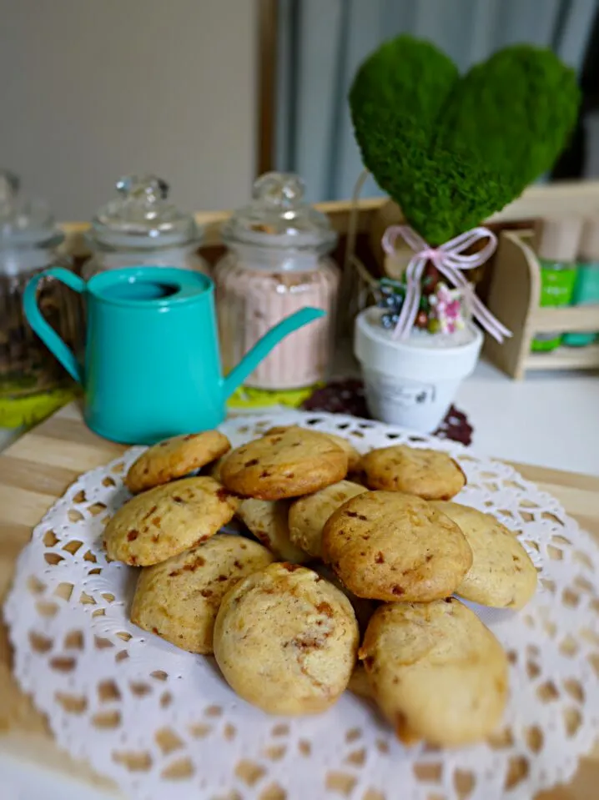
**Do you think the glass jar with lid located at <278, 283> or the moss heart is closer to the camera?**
the moss heart

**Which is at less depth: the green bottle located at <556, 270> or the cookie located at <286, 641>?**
the cookie

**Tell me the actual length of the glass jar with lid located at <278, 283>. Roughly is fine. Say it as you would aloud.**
fourteen centimetres

